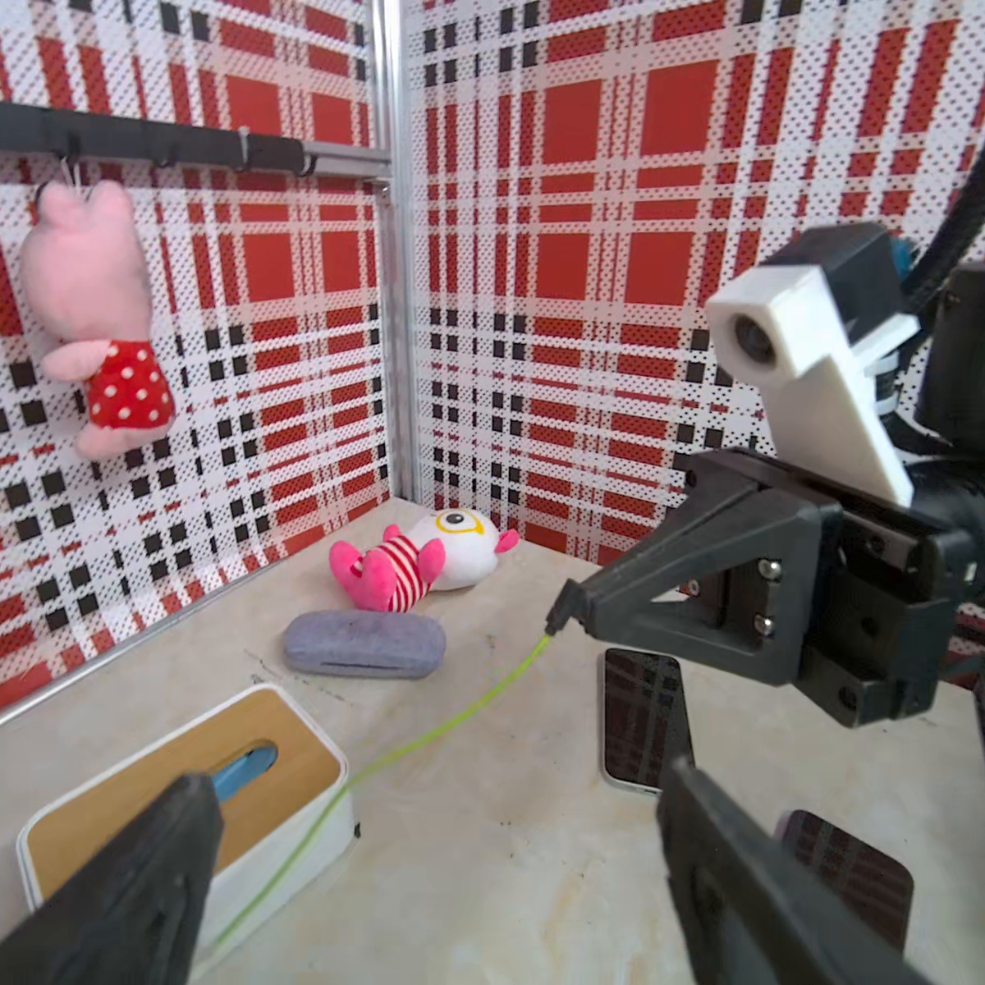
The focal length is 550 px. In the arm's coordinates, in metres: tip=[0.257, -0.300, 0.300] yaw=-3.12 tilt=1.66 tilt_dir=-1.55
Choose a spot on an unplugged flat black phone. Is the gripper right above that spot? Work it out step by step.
Unplugged flat black phone: pixel (641, 725)
Where the gripper would land: below the picture
Offset right in the picture: about 0.166 m
Offset up in the picture: about 0.298 m
Picture right, in the arm's axes = (cos(yaw), sin(yaw)) = (cos(-3.12), sin(-3.12)) = (-1.000, -0.022)
Picture up, in the arm's axes = (-sin(yaw), cos(yaw)) = (0.022, -1.000)
Move = offset right * picture right + offset up * picture up = 0.166 * (-1.000, -0.022) + 0.298 * (0.022, -1.000) = (-0.159, -0.302) m
Goal = tip + move = (0.257, -0.300) + (-0.159, -0.302) = (0.098, -0.602) m
Length of the move = sqrt((-0.159)^2 + (-0.302)^2) = 0.341 m
Lined up (within 0.02 m)? 0.341 >= 0.02, so no
